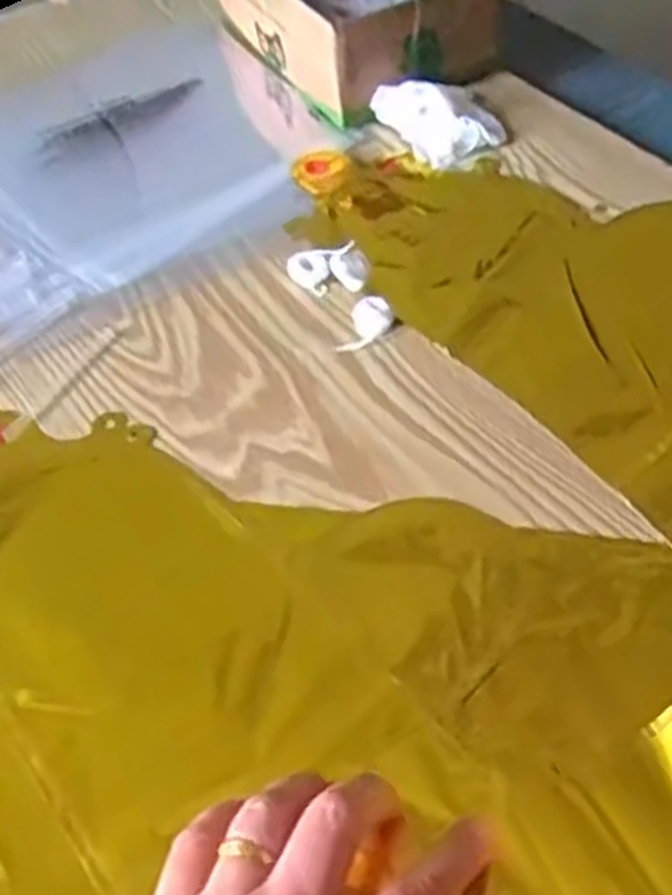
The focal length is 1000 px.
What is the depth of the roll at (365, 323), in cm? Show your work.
Endpoints: (372, 294), (348, 352)
Physical size ≈ 3.2 cm
Size in pixels = √((372 - 348)² + (352 - 294)²) = 63 px
Distance = focal length × physical size / size in pixels = 1000 × 3.2 / 63 = 50.8 cm
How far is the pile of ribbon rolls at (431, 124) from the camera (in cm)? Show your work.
Endpoints: (381, 86), (462, 165)
Physical size ≈ 7.1 cm
Size in pixels = √((462 - 381)² + (165 - 86)²) = 113 px
Distance = focal length × physical size / size in pixels = 1000 × 7.1 / 113 = 62.8 cm
